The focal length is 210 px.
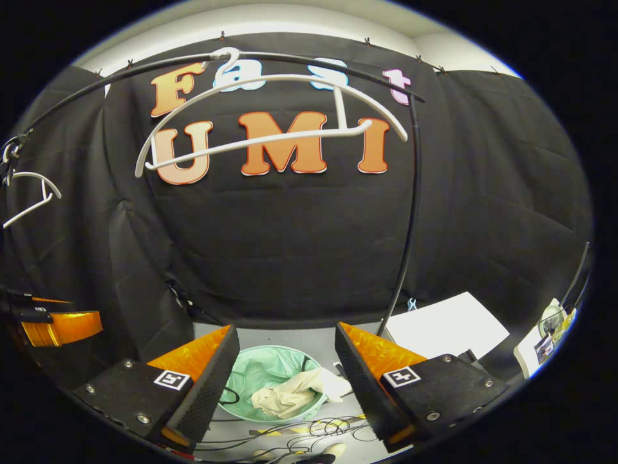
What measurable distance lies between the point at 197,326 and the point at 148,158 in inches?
52.25

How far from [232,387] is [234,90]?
1.50m

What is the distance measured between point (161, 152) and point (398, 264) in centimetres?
155.0

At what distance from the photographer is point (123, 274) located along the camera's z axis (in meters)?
0.71

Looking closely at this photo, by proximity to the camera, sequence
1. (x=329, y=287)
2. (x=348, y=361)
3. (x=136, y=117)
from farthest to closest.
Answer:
(x=329, y=287) → (x=136, y=117) → (x=348, y=361)

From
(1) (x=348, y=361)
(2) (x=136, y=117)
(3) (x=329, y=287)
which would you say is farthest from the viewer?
(3) (x=329, y=287)

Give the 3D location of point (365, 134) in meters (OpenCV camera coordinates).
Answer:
(0.296, -0.543, 0.885)

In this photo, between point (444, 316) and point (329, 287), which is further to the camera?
point (329, 287)

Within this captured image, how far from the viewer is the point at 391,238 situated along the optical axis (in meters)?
1.16

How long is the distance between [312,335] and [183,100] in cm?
178.2

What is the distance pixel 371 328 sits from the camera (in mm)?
1318

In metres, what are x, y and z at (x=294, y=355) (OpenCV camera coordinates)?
(-0.041, 0.563, 0.690)

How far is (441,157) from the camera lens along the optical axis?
1003 mm

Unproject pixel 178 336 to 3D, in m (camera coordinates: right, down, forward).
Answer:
(-0.848, 0.799, 1.001)

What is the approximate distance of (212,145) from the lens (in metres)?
0.77

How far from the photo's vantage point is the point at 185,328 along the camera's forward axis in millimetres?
1087

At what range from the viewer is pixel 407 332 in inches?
24.47

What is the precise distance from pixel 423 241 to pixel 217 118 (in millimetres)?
1412

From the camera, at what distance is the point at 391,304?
0.61 m

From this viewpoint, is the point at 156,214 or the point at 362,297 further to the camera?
the point at 362,297

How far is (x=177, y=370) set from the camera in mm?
64

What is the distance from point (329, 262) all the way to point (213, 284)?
2.325 feet

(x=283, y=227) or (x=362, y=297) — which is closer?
(x=283, y=227)
